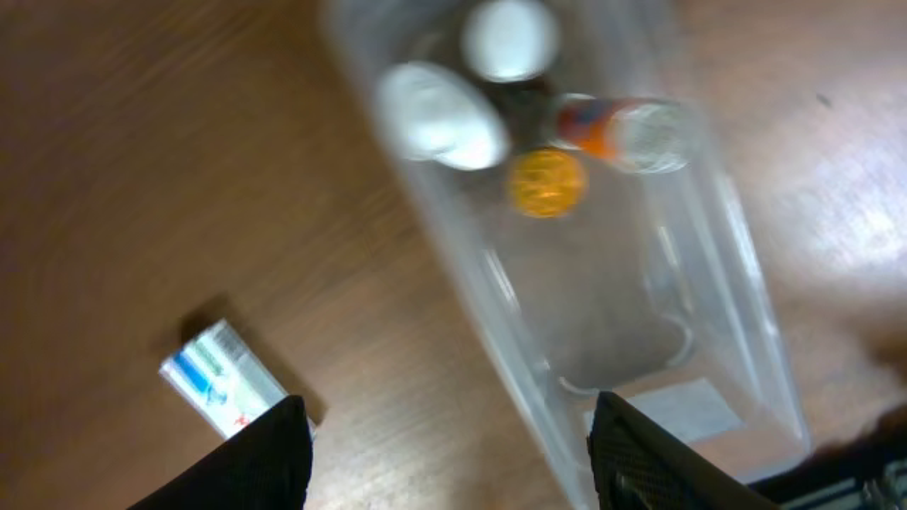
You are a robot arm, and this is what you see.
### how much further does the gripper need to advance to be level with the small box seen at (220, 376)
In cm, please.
19.8

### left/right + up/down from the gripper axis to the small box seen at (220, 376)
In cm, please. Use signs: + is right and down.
[-17.6, 16.1]

